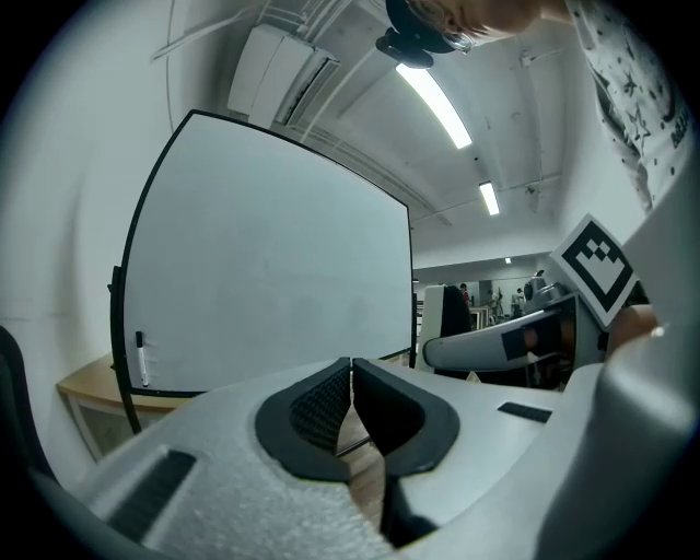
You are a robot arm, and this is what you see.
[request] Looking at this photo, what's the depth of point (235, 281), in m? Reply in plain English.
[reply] It's about 0.396 meters away.
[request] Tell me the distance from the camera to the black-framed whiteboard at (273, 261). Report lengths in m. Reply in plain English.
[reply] Maybe 0.468 meters.
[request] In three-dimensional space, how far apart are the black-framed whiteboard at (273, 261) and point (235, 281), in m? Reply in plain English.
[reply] It's about 0.124 meters.
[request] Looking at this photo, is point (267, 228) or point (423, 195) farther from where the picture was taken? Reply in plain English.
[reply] Point (423, 195) is the farther one.
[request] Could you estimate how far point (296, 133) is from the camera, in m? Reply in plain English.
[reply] Depth: 1.864 meters.
